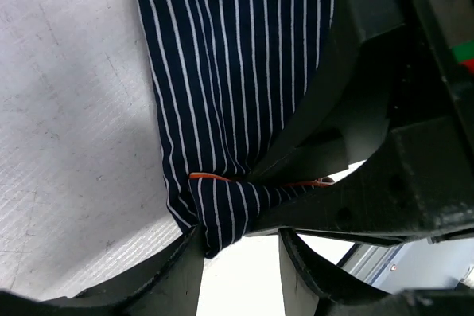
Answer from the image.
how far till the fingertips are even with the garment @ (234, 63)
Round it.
6 centimeters
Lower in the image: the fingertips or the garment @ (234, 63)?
the fingertips
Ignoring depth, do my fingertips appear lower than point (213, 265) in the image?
no
